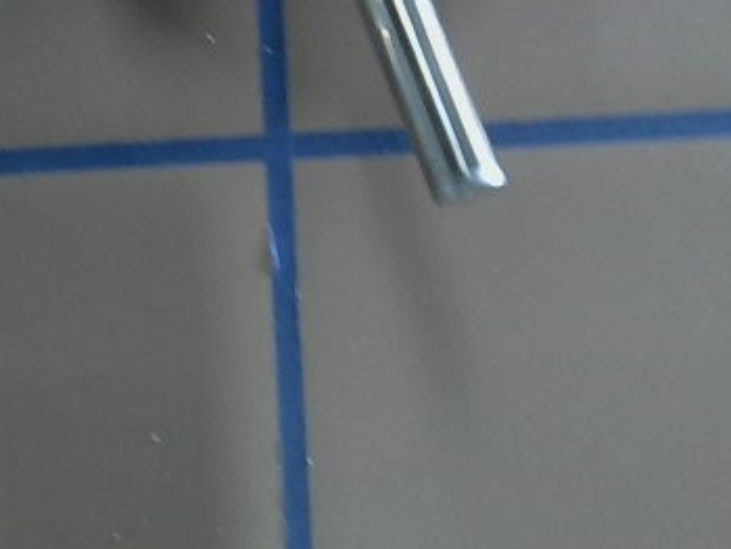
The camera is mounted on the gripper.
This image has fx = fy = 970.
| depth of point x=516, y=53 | 349 mm |
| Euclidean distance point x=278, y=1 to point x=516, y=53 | 89 mm |
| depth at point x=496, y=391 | 359 mm |
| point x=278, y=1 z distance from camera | 345 mm |
